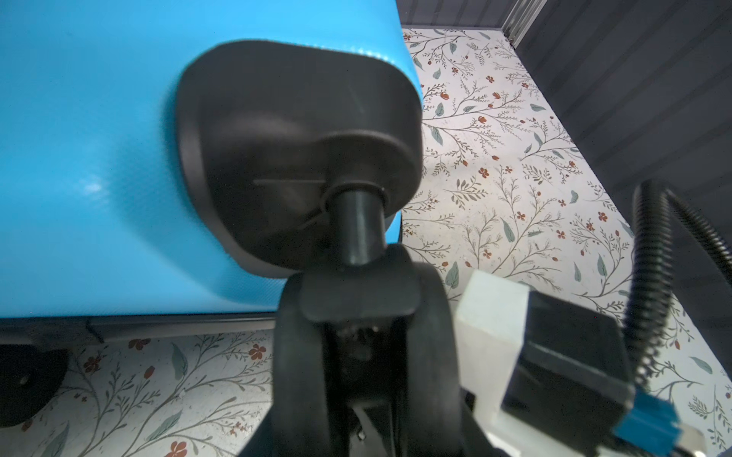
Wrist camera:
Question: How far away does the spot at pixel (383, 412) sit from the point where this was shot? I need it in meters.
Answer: 0.067

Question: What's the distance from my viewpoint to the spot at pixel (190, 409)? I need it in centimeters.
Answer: 22.3

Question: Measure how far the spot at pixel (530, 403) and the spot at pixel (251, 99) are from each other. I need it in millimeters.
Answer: 104

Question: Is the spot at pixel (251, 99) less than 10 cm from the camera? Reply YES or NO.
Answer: YES

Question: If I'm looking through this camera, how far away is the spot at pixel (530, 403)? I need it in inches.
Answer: 2.7

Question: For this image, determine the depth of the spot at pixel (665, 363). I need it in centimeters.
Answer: 31.8

